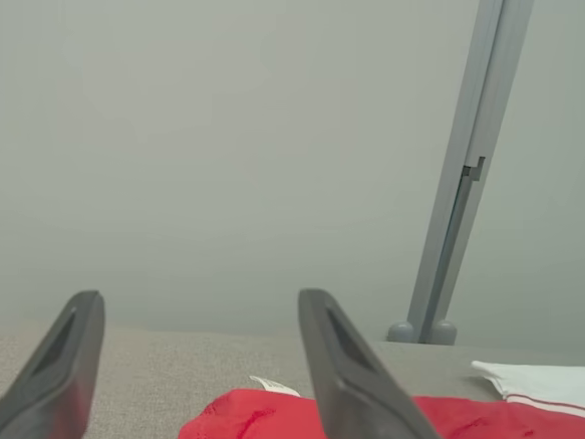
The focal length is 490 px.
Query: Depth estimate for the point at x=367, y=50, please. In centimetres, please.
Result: around 67.8 centimetres
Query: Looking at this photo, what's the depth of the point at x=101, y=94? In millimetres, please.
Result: around 641 millimetres
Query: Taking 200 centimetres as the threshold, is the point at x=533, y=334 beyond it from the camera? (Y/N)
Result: N
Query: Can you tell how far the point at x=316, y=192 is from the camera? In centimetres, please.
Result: around 72.4 centimetres
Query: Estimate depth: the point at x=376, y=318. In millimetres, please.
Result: around 801 millimetres
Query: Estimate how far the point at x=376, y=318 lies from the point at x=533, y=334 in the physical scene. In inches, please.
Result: around 10.5 inches
